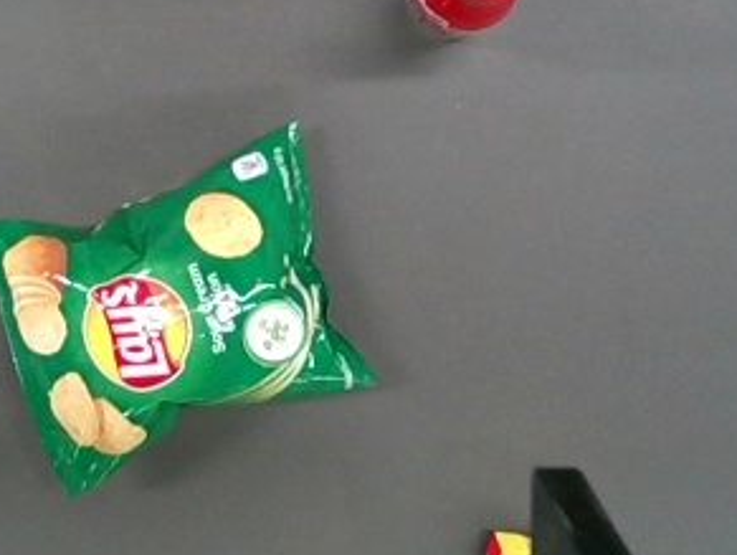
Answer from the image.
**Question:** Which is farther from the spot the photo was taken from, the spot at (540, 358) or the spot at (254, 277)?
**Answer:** The spot at (540, 358).

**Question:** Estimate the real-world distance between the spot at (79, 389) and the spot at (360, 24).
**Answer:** Around 25.8 centimetres.

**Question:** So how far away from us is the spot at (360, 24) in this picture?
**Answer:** Around 57.5 centimetres.

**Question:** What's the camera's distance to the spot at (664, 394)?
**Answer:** Around 62.5 centimetres.

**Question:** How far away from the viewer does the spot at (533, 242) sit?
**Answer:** Around 60.2 centimetres.

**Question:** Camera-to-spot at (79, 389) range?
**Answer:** Around 53.7 centimetres.

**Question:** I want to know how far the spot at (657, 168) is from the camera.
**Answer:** Around 59.8 centimetres.

